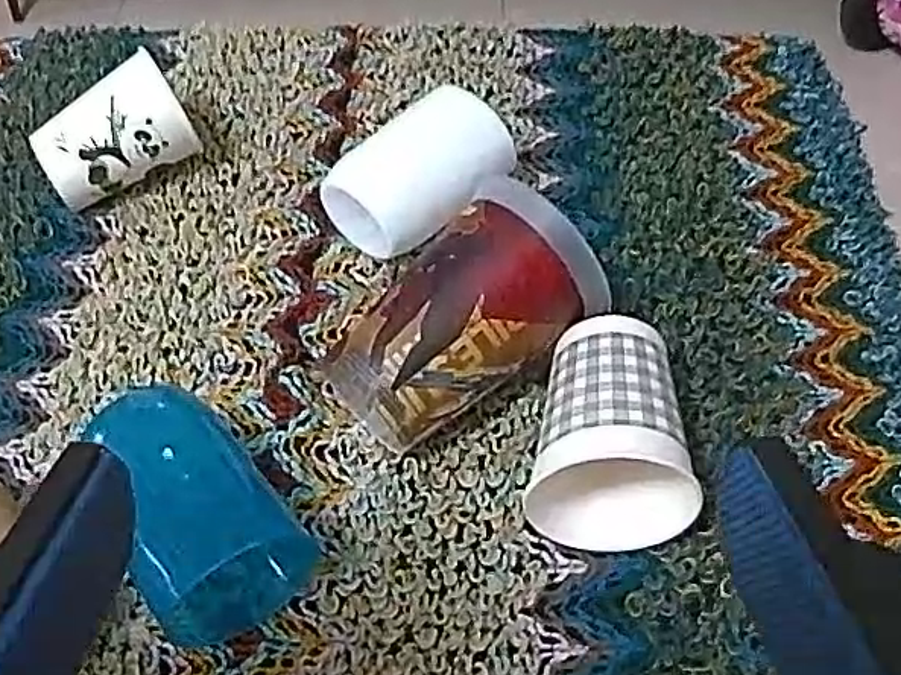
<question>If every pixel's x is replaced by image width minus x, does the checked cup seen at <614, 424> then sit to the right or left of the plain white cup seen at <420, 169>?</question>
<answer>left</answer>
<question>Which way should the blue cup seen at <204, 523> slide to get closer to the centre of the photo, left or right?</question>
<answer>right</answer>
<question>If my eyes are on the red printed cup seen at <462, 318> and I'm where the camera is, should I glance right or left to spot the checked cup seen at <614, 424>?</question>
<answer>right</answer>
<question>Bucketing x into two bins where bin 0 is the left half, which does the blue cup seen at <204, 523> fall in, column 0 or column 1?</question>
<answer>column 0</answer>
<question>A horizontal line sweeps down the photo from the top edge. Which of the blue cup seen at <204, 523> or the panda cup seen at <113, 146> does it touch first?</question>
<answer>the panda cup</answer>
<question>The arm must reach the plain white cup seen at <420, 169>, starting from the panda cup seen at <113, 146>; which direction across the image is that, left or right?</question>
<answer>right</answer>
